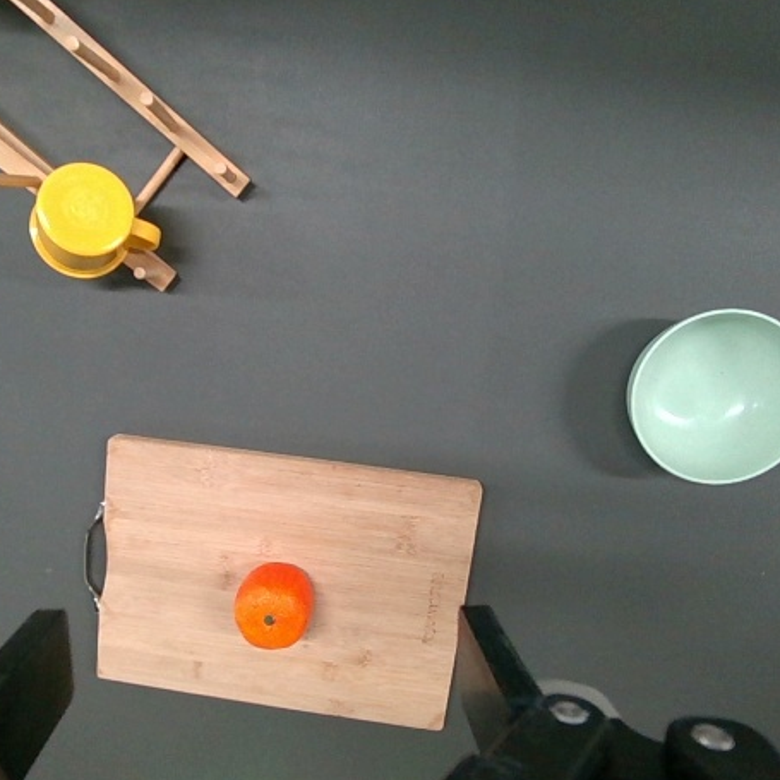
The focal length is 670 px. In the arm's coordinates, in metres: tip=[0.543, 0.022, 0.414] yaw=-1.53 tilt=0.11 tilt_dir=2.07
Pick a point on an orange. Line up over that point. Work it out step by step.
Orange: at (275, 599)
Spot straight below the gripper: (346, 404)
Gap right in the picture ≈ -0.057 m
Gap up in the picture ≈ -0.153 m
Picture right, in the arm's axes = (cos(yaw), sin(yaw)) = (cos(-1.53), sin(-1.53)) = (0.041, -0.999)
Picture up, in the arm's axes = (-sin(yaw), cos(yaw)) = (0.999, 0.041)
Move = gap right * picture right + gap up * picture up = -0.057 * (0.041, -0.999) + (-0.153) * (0.999, 0.041) = (-0.155, 0.051) m
Goal = tip + move = (0.543, 0.022) + (-0.155, 0.051) = (0.388, 0.073) m
Distance to move = sqrt((-0.155)^2 + 0.051^2) = 0.163 m
Lined up already (within 0.02 m)? 0.163 >= 0.02, so no
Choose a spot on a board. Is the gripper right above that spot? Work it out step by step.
Board: at (198, 513)
Spot straight below the gripper: (346, 404)
Gap right in the picture ≈ -0.134 m
Gap up in the picture ≈ -0.098 m
Picture right, in the arm's axes = (cos(yaw), sin(yaw)) = (cos(-1.53), sin(-1.53)) = (0.041, -0.999)
Picture up, in the arm's axes = (-sin(yaw), cos(yaw)) = (0.999, 0.041)
Move = gap right * picture right + gap up * picture up = -0.134 * (0.041, -0.999) + (-0.098) * (0.999, 0.041) = (-0.103, 0.130) m
Goal = tip + move = (0.543, 0.022) + (-0.103, 0.130) = (0.440, 0.152) m
Distance to move = sqrt((-0.103)^2 + 0.130^2) = 0.166 m
Lined up (within 0.02 m)? 0.166 >= 0.02, so no
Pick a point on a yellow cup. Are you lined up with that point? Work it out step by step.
Yellow cup: at (84, 225)
Spot straight below the gripper: (346, 404)
Gap right in the picture ≈ -0.177 m
Gap up in the picture ≈ 0.144 m
Picture right, in the arm's axes = (cos(yaw), sin(yaw)) = (cos(-1.53), sin(-1.53)) = (0.041, -0.999)
Picture up, in the arm's axes = (-sin(yaw), cos(yaw)) = (0.999, 0.041)
Move = gap right * picture right + gap up * picture up = -0.177 * (0.041, -0.999) + 0.144 * (0.999, 0.041) = (0.137, 0.183) m
Goal = tip + move = (0.543, 0.022) + (0.137, 0.183) = (0.680, 0.205) m
Distance to move = sqrt(0.137^2 + 0.183^2) = 0.229 m
Lined up (within 0.02 m)? 0.229 >= 0.02, so no
